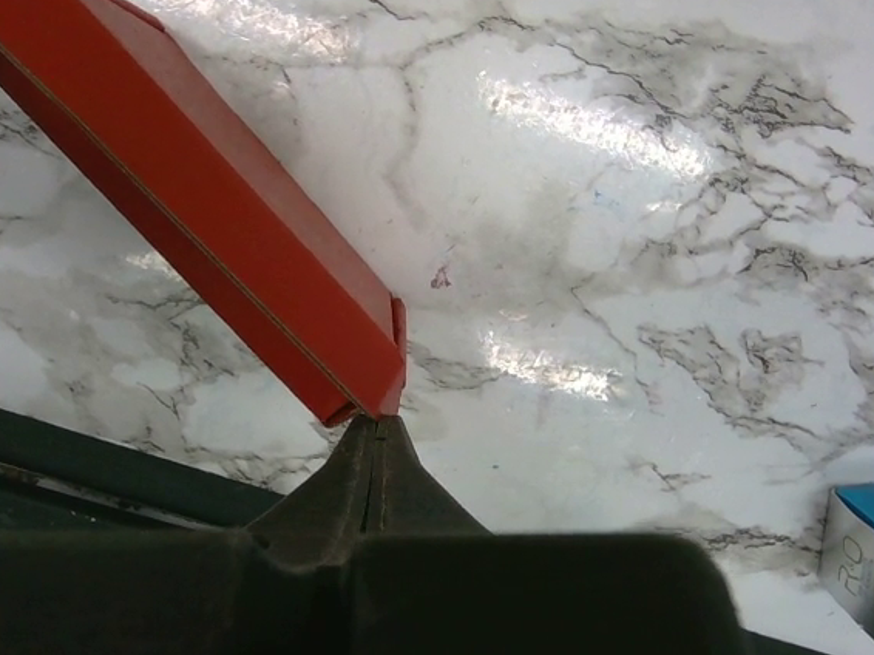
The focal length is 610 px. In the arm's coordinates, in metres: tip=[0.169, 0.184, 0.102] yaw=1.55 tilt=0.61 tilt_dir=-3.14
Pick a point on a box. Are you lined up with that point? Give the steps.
Box: pixel (857, 544)
Spot straight below the gripper: (391, 340)
Gap right in the image ≈ 0.188 m
Gap up in the image ≈ -0.082 m
Image right, in the arm's axes = (cos(yaw), sin(yaw)) = (cos(1.55), sin(1.55)) = (0.021, 1.000)
Image up, in the arm's axes = (-sin(yaw), cos(yaw)) = (-1.000, 0.021)
Move = gap right × image right + gap up × image up = 0.188 × (0.021, 1.000) + (-0.082) × (-1.000, 0.021) = (0.086, 0.186) m
Goal = tip + move = (0.169, 0.184) + (0.086, 0.186) = (0.255, 0.370) m
Length of the move = √(0.086² + 0.186²) = 0.205 m
Lined up (within 0.02 m)? 0.205 ≥ 0.02, so no
